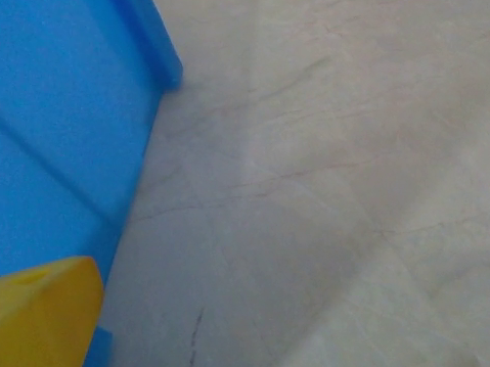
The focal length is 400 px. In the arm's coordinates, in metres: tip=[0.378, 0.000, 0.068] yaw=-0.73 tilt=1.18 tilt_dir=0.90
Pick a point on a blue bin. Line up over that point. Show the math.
Blue bin: pixel (76, 62)
Spot straight below the gripper: (322, 337)
Error right in the image ≈ -0.078 m
Error up in the image ≈ 0.075 m
Image right, in the arm's axes = (cos(yaw), sin(yaw)) = (cos(-0.73), sin(-0.73)) = (0.745, -0.667)
Image up, in the arm's axes = (-sin(yaw), cos(yaw)) = (0.667, 0.745)
Move = error right × image right + error up × image up = -0.078 × (0.745, -0.667) + 0.075 × (0.667, 0.745) = (-0.008, 0.108) m
Goal = tip + move = (0.378, 0.000) + (-0.008, 0.108) = (0.370, 0.108) m
Distance to move = √((-0.008)² + 0.108²) = 0.108 m
Already lined up (within 0.02 m)? 0.108 ≥ 0.02, so no
